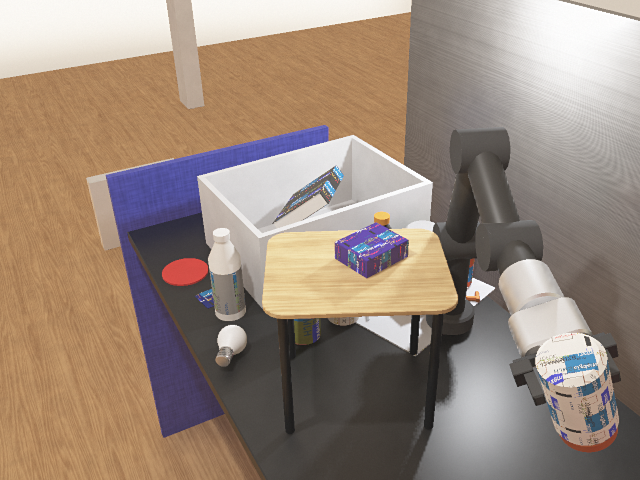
1. How far does pixel (165, 268) lie from the point of view of this shot? (Unit: metres) Answer in a sentence.
The depth of pixel (165, 268) is 1.43 m.
2. please estimate depth for the bulb at (230, 344)
(Unit: metres) Answer in a sentence.
Seen from the camera, the bulb at (230, 344) lies at a depth of 1.16 m.
3. Say the depth of the bottle at (226, 277). (Unit: metres) Answer in a sentence.
The estimated depth of the bottle at (226, 277) from the camera is 1.23 m.
4. Given the jar at (579, 391) and the coaster at (185, 272), return the one farther from the camera. Answer in a sentence.
Comparing how far the jar at (579, 391) and the coaster at (185, 272) are from the camera, the farther is the coaster.
5. Given pixel (2, 420) and pixel (548, 273), return the one farther from the camera. Answer in a sentence.
In terms of distance to the camera, between pixel (2, 420) and pixel (548, 273) the larger belongs to pixel (2, 420).
6. Give me the depth of pixel (402, 215). (Unit: metres) Answer in a sentence.
Pixel (402, 215) has a depth from the camera of 1.38 m.
7. Between the bulb at (230, 344) and the bottle at (226, 277), how far is it? (Unit: metres) Answer in a sentence.
Measured in 3D, the distance from the bottle at (226, 277) to the bulb at (230, 344) is 0.13 m.
